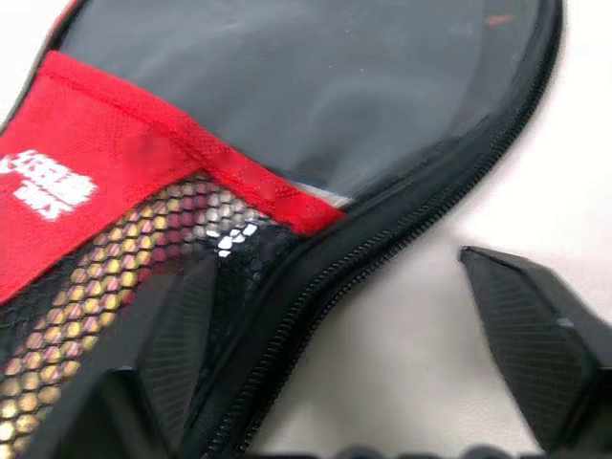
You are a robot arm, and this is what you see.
Input: Camera distance of the surface at x=44, y=266? Use m. Digits only.
Output: 0.102
Input: Can you tell how far the surface at x=115, y=171 is from the camera? Use m. Digits only.
Output: 0.112
Input: What depth does the camera see the surface at x=154, y=110 at? Use m. Digits only.
Output: 0.117
Input: How far would I have to move to get from the surface at x=352, y=38 to the surface at x=44, y=266 in a straight line? Use m. Digits only.
Output: 0.122
Input: What's the straight distance from the surface at x=154, y=110 over to the surface at x=91, y=215? Use m. Digits only.
Output: 0.038
Input: Camera-to-surface at x=427, y=215 range? Use m. Digits only.
Output: 0.107
